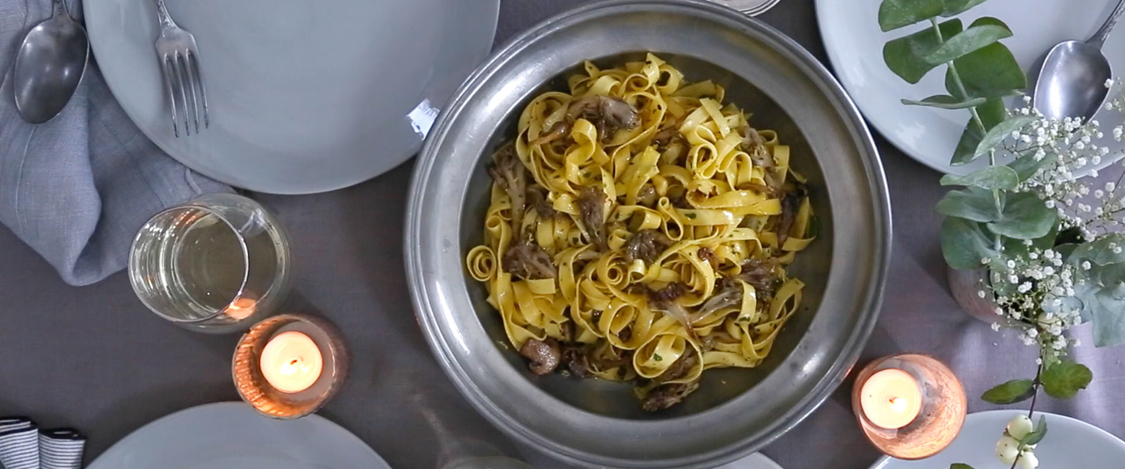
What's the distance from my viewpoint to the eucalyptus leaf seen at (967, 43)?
19.4 inches
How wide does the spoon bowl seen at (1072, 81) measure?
1.9 inches
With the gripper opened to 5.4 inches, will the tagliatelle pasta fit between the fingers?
nope
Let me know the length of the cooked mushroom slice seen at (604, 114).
1.9 inches
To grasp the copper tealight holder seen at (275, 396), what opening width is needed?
2.8 inches
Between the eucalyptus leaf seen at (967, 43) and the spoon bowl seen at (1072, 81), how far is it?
7.2 inches
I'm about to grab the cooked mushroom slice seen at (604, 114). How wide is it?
1.2 inches
